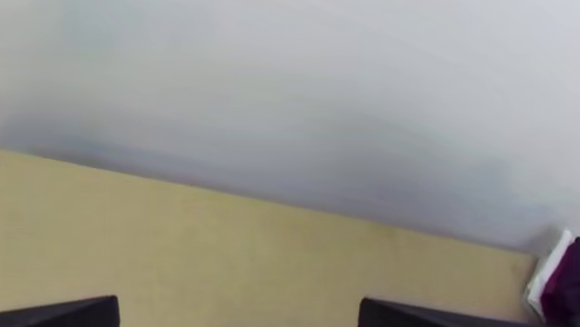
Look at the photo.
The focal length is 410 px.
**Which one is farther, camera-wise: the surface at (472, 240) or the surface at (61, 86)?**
surface at (472, 240)

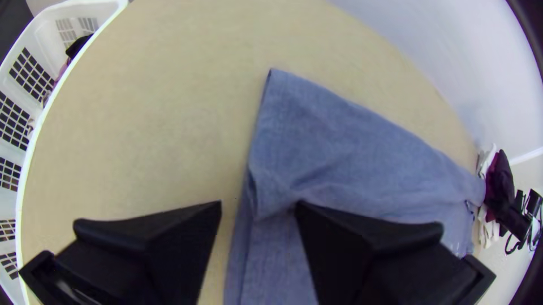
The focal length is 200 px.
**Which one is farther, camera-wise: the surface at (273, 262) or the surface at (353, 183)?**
surface at (353, 183)

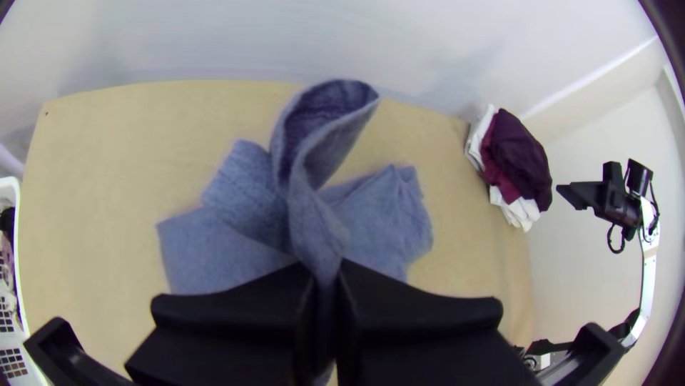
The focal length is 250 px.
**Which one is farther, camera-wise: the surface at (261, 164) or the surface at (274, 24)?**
surface at (274, 24)

